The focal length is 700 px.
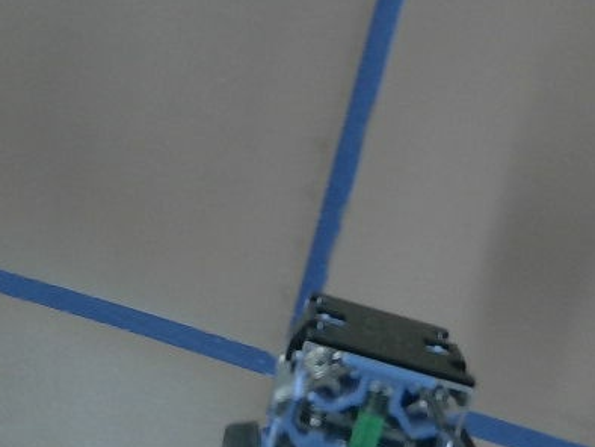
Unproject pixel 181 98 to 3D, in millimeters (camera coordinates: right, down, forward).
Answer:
(-46, -50, 281)

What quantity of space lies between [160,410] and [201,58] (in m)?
0.146

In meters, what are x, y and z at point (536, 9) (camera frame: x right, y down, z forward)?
(0.088, -0.079, 0.259)

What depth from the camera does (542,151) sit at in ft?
0.863

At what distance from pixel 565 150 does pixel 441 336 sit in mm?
138

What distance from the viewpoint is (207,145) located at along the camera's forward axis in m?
0.281

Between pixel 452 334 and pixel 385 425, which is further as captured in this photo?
pixel 452 334

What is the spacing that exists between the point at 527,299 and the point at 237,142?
12.8 cm

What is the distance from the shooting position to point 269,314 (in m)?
0.283

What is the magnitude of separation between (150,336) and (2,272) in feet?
0.231

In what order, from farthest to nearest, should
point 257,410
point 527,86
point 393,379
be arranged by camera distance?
point 257,410
point 527,86
point 393,379

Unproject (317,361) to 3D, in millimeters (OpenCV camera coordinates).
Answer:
(4, 26, 133)

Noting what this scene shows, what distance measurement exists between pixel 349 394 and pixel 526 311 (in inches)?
6.19

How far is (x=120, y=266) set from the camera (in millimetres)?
291

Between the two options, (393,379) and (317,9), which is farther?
(317,9)

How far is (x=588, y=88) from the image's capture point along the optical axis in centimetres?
25.9

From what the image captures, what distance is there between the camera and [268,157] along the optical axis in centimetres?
27.8

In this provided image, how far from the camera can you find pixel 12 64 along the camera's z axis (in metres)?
0.290

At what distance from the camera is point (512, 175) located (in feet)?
0.870

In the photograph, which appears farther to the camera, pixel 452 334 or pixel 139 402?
pixel 139 402

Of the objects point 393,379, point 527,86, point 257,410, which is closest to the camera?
point 393,379

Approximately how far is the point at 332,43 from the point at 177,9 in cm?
6.4

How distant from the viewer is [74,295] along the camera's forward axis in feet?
0.967
